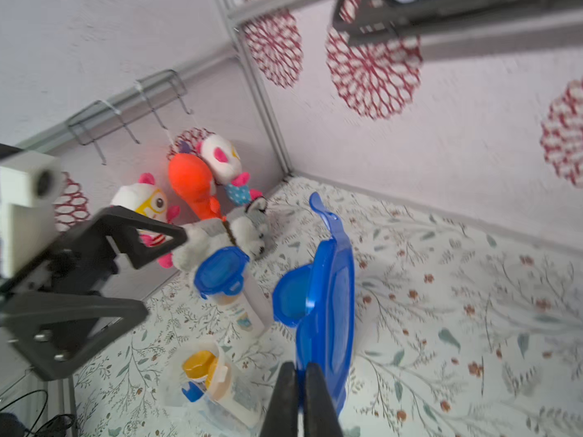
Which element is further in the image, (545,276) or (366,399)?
(545,276)

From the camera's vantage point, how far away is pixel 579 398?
29.2cm

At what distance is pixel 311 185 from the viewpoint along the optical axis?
2.658 feet

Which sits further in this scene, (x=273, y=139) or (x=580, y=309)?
(x=273, y=139)

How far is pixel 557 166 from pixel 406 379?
367mm

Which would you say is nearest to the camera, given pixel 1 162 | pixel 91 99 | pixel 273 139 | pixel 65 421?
pixel 1 162

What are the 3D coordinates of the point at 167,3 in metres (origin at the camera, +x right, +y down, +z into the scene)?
(-0.279, -0.451, 0.638)

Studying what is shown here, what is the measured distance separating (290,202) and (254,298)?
0.36m

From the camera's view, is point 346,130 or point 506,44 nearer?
point 506,44

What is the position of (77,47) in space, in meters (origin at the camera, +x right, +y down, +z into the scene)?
(-0.426, -0.317, 0.568)

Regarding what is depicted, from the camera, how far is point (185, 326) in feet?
1.90

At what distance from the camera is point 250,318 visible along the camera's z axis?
1.535 ft

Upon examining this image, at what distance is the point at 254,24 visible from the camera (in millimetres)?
684

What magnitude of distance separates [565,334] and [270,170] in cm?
77.4

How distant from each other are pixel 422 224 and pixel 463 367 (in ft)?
0.88

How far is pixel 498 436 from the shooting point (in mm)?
293

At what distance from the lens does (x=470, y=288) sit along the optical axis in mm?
424

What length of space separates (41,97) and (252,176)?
49.9 cm

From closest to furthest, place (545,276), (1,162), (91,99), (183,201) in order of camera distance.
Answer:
(1,162) < (545,276) < (91,99) < (183,201)

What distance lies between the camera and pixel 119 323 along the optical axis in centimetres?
21.3

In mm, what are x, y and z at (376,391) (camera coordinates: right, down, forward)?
(117, 219, 367)

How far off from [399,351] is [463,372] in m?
0.08

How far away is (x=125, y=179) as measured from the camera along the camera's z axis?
65.9cm
